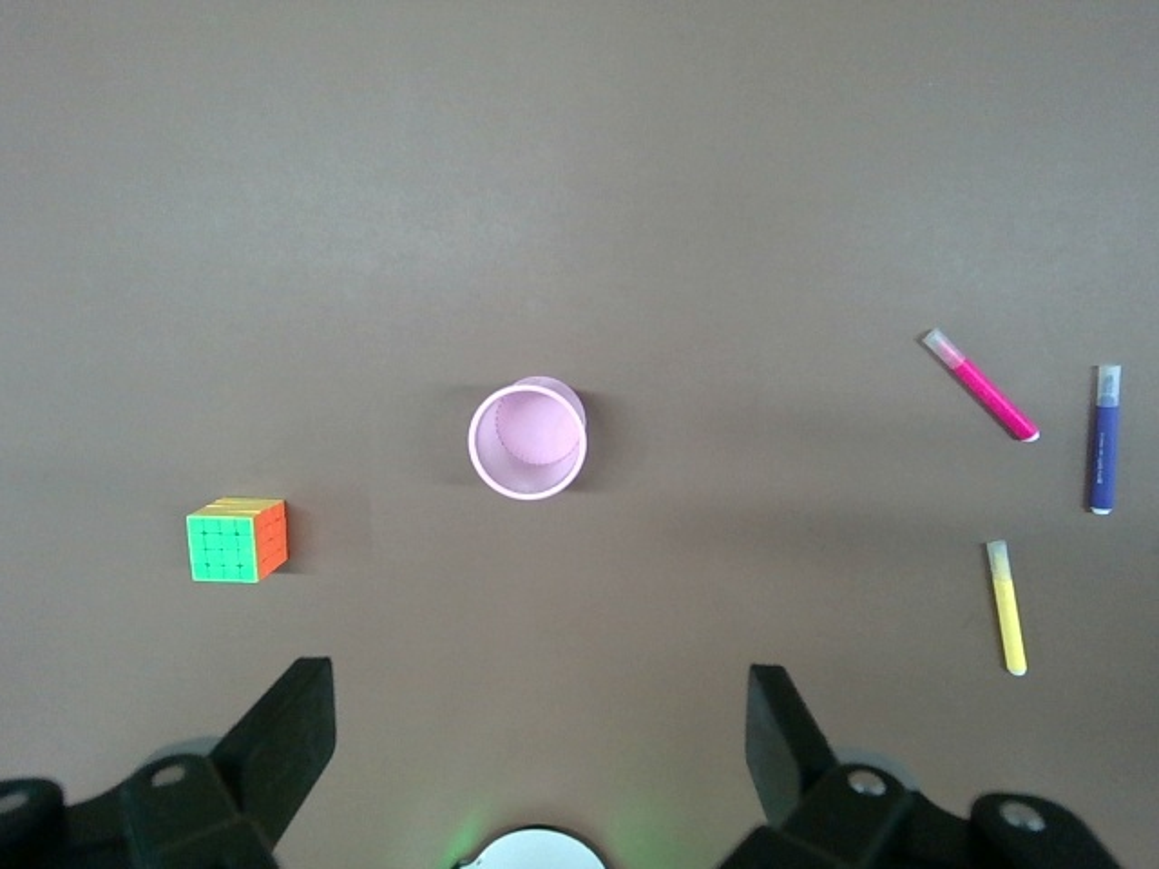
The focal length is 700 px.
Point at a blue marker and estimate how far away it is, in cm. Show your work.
Position in the image: (1105, 444)
Edge pixels: (1101, 513), (1108, 366)
Apparent size = sqrt((1108 - 1101)^2 + (513 - 366)^2) = 147 px
Actual size ≈ 12.8 cm
Distance = focal length * actual size / apparent size = 700 * 12.8 / 147 = 61.0 cm
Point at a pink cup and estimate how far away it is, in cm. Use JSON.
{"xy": [529, 429], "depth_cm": 62.5}
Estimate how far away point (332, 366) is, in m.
0.632
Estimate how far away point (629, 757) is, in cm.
68.9
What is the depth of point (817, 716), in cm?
67.2
